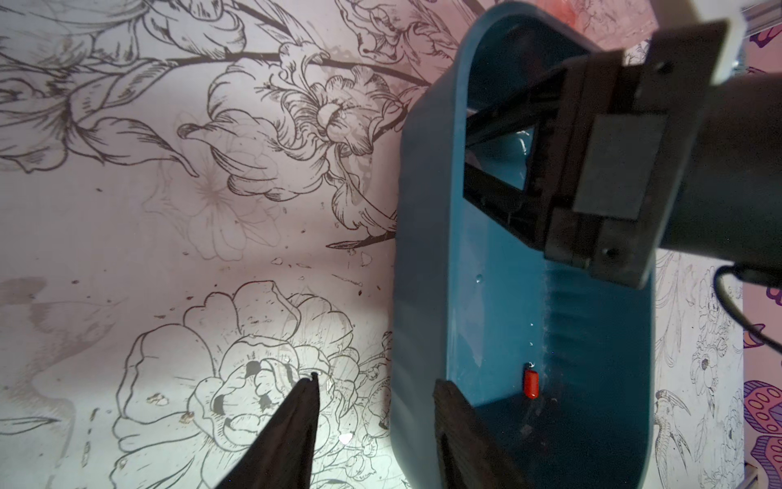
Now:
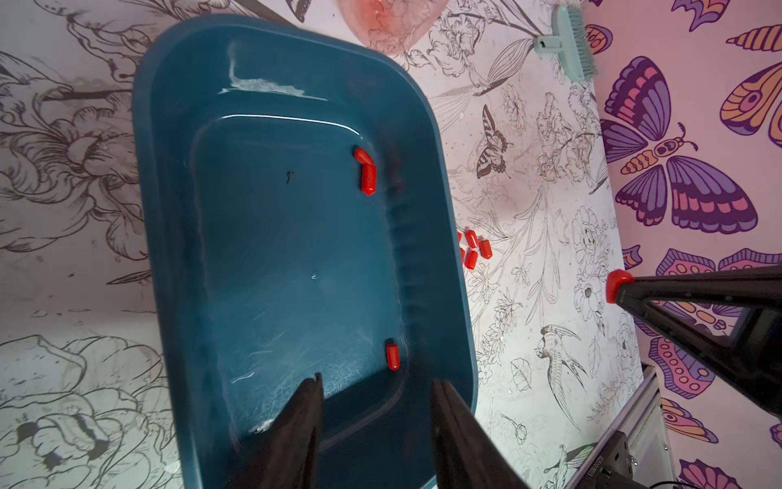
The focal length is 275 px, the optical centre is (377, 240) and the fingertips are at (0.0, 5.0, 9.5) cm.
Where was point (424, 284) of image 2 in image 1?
[586, 316]
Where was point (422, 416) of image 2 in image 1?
[568, 467]
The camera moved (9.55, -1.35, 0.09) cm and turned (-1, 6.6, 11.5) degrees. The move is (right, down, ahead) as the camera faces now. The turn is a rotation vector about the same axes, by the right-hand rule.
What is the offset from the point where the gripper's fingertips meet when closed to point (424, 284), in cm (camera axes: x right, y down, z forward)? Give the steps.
In image 1: (586, 316)
Lens distortion: small
Corrected for the turn = (586, 316) rotated by (1, -6.6, -11.5) degrees = (549, 269)
Parallax in x = 549 - 424 = 125 px
Pixels from centre = 549 - 377 = 172 px
Depth = (focal length · move right - pixels from centre · move ahead) / parallax = (275 · 9.55 - 172 · 0.09) / 125 = (2626.25 - 15.48) / 125 = 2610.77 / 125 = 20.9 cm
Right of the camera ≈ 3.6 cm
Down from the camera ≈ 3.1 cm
Offset = (right, down, depth) - fingertips = (3.6, 3.1, 20.9) - (0.0, 5.0, 9.5) = (3.6, -1.9, 11.4) cm
Is that point where the fingertips would close? no
